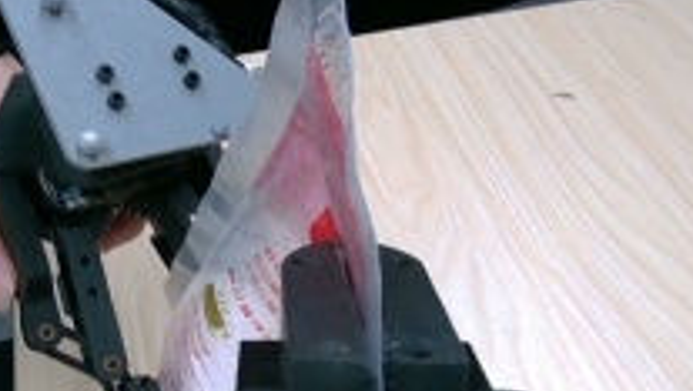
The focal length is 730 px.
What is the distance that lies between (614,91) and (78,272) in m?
0.428

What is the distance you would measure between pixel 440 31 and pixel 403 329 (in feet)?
1.700

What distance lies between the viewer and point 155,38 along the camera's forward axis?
191mm

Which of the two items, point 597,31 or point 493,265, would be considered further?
point 597,31

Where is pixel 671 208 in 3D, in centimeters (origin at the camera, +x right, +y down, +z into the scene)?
(19.3, 0.9, 45.4)

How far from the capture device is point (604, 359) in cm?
37.7

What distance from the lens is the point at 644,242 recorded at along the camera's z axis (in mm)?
435

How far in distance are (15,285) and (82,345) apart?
0.092ft

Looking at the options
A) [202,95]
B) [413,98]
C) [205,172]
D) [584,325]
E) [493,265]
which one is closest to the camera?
[202,95]

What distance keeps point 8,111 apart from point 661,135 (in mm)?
423

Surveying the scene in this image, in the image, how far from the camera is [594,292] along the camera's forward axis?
0.407m

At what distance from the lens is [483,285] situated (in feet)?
1.338

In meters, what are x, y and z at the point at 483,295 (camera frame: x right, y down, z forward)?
(0.074, 0.056, 0.403)

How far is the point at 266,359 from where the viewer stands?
0.090m

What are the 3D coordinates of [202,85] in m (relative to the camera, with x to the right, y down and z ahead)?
(-0.040, -0.030, 0.199)

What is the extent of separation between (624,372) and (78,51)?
12.17 inches

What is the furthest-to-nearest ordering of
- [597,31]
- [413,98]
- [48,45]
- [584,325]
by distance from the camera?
[597,31] > [413,98] > [584,325] > [48,45]

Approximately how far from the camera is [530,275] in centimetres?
41.4

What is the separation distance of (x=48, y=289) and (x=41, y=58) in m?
0.075

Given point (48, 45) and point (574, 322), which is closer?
point (48, 45)

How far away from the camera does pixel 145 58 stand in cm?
19.0

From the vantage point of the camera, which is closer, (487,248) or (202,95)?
(202,95)

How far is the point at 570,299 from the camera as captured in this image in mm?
404
